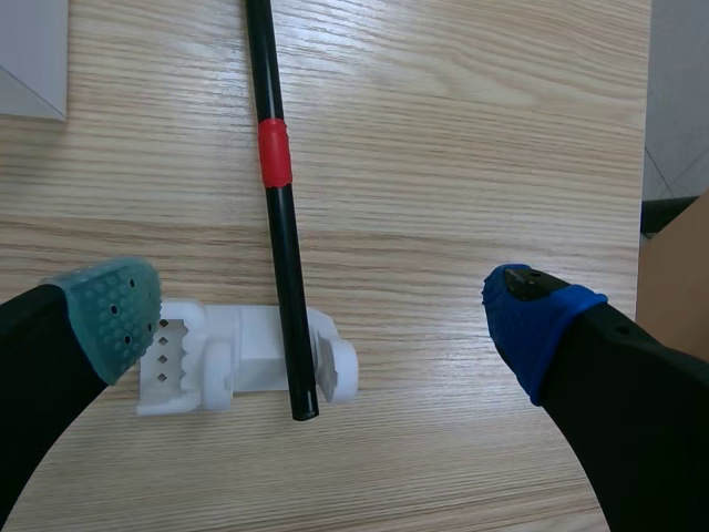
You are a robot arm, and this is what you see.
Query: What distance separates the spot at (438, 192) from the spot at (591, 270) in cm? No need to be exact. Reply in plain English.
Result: They're about 12 cm apart.
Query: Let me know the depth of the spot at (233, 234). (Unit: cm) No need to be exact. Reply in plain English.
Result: I'd estimate 21 cm.
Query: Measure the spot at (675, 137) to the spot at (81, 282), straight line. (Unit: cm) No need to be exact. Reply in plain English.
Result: Roughly 171 cm in a straight line.
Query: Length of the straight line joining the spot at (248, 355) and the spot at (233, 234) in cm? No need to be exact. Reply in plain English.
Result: Somewhere around 6 cm.
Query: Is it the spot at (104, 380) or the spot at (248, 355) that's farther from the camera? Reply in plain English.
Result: My answer is the spot at (248, 355).
